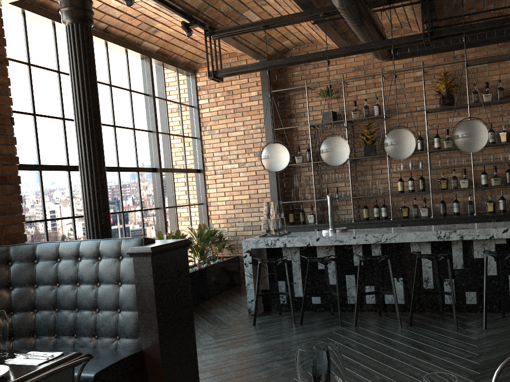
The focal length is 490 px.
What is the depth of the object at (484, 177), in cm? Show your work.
Edge pixels: (483, 166), (485, 187)
True size ≈ 29.3 cm
Apparent size = √((485 − 483)² + (187 − 166)²) = 21 px
Depth = focal length × true size / apparent size = 490 × 29.3 / 21 = 683.7 cm
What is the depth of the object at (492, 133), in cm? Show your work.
Edge pixels: (491, 123), (491, 144)
True size ≈ 28.3 cm
Apparent size = 144 − 123 = 21 px
Depth = focal length × true size / apparent size = 490 × 28.3 / 21 = 660.3 cm
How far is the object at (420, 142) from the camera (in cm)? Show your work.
Edge pixels: (419, 131), (421, 151)
True size ≈ 29.0 cm
Apparent size = √((421 − 419)² + (151 − 131)²) = 20 px
Depth = focal length × true size / apparent size = 490 × 29.0 / 20 = 710.5 cm
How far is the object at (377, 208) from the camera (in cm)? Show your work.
Edge pixels: (376, 200), (376, 219)
True size ≈ 28.6 cm
Apparent size = 219 − 200 = 19 px
Depth = focal length × true size / apparent size = 490 × 28.6 / 19 = 737.6 cm
